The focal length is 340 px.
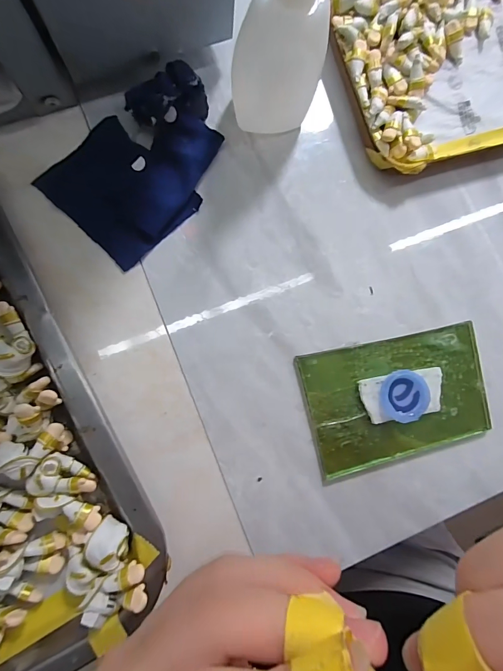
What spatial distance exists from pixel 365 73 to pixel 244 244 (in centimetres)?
11.9

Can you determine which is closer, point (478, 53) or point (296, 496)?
point (296, 496)

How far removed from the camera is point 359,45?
0.614ft

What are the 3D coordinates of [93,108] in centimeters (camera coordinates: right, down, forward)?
(-8.7, -12.5, 18.7)

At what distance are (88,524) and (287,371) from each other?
0.12 m

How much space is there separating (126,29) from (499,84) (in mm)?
219

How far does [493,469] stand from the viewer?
0.20 meters

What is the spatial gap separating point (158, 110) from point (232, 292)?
0.328 ft

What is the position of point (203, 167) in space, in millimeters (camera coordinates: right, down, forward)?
(-26, -92, 186)

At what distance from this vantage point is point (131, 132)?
0.19 m

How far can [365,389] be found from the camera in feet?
0.61

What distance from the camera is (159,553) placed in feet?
0.53

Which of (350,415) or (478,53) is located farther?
(478,53)

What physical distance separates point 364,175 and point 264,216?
2.58 inches

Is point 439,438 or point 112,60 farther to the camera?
point 439,438

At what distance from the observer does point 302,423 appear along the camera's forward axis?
0.624 ft

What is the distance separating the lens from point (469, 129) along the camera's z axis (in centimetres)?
20.5

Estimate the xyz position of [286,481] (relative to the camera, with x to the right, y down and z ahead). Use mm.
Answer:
(20, 81, 188)

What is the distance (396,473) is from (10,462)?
194 millimetres

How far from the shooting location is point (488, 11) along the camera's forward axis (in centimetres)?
20.8

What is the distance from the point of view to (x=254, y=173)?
0.19 m
